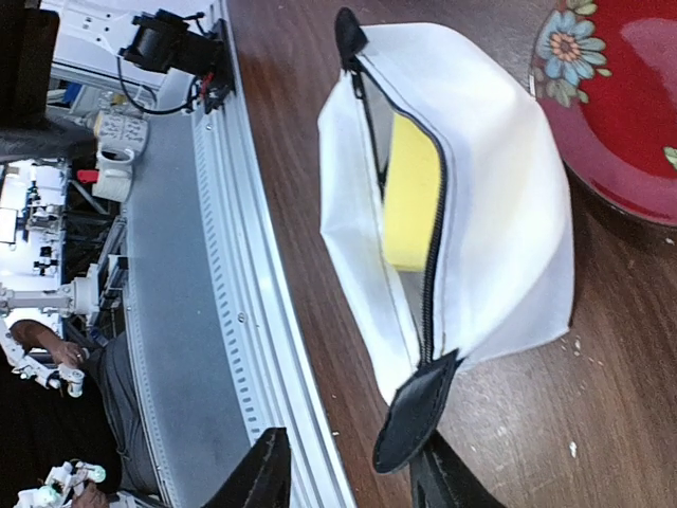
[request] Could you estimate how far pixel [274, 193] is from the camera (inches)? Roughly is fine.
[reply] roughly 14 in
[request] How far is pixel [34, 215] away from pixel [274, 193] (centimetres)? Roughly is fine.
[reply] roughly 333 cm
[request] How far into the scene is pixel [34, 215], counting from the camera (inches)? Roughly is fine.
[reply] roughly 92 in
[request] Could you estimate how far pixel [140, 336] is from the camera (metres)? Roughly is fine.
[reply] roughly 0.62 m
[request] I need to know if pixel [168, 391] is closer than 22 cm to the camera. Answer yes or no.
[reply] no
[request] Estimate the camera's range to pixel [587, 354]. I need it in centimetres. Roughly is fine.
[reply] roughly 16 cm
